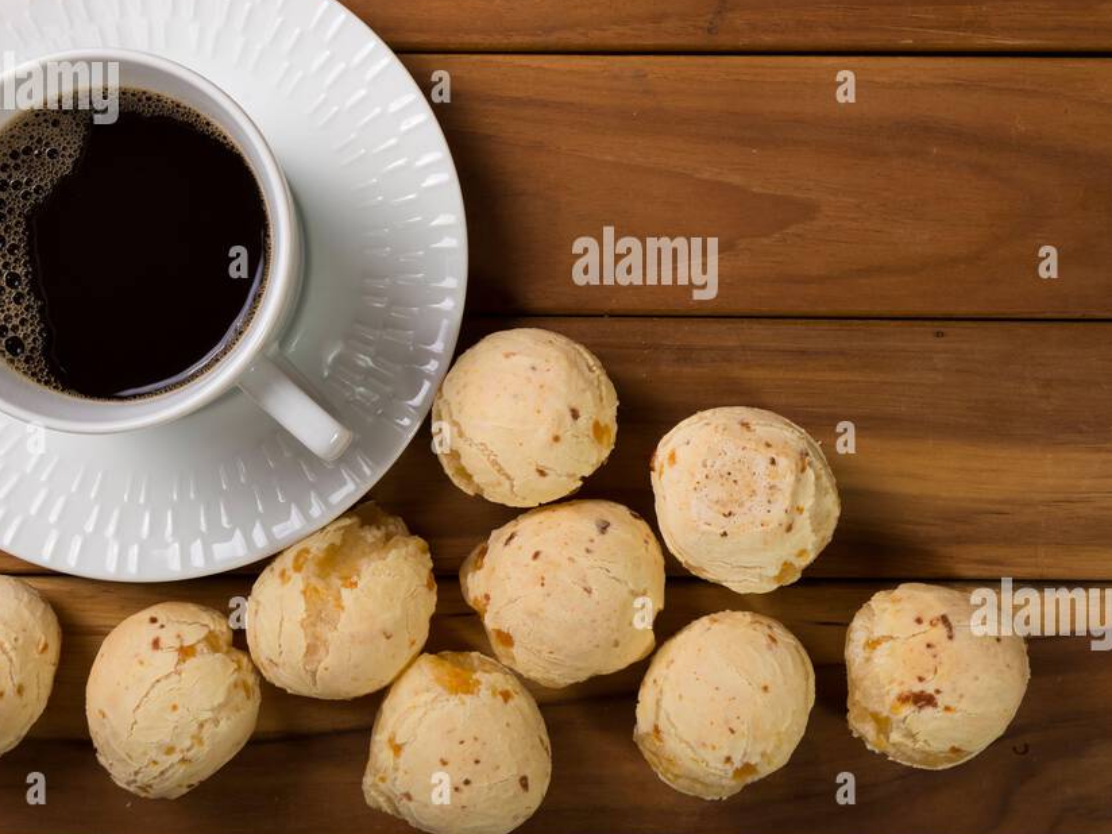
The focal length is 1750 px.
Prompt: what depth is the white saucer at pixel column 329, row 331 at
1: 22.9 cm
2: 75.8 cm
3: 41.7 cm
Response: 3

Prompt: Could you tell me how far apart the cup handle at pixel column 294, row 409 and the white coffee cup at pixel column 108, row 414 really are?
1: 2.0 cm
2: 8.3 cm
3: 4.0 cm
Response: 3

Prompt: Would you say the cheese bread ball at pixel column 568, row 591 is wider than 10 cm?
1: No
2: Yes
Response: 1

